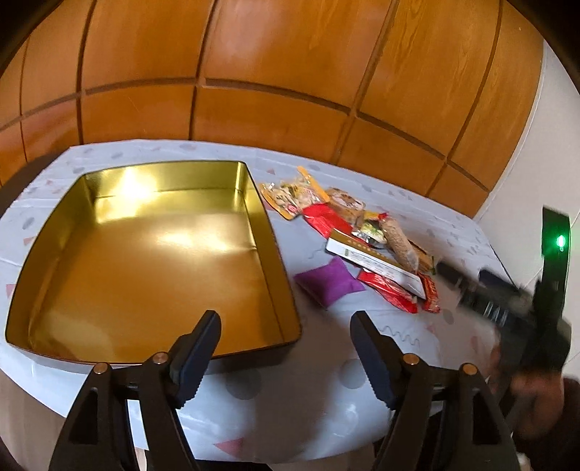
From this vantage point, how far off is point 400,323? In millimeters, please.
234 mm.
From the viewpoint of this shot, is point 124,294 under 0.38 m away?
Yes.
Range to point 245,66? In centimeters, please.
36.5 cm.
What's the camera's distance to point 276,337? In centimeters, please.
19.2 cm.
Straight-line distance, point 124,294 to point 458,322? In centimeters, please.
44.6 cm.
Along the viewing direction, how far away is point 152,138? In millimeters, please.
452 mm.
